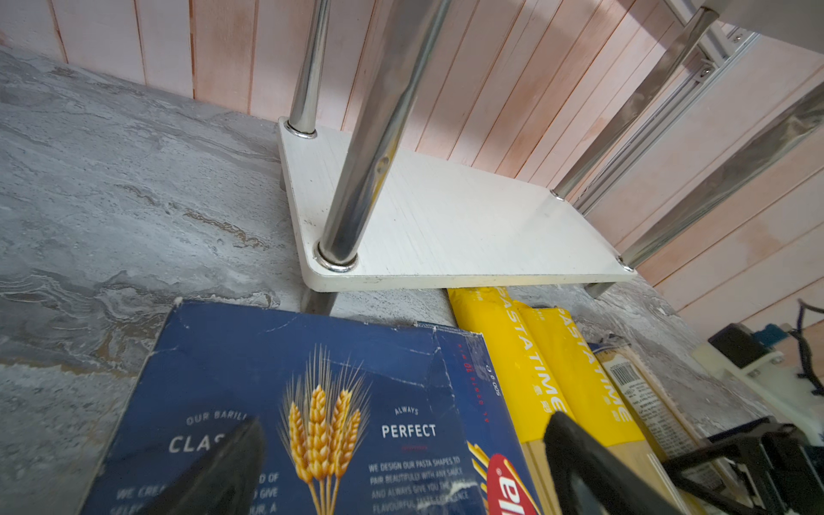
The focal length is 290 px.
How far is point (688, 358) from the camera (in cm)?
45.8
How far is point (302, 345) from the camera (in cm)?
13.8
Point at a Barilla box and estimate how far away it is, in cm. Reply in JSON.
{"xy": [376, 404], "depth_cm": 13.4}
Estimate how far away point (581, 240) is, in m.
0.407
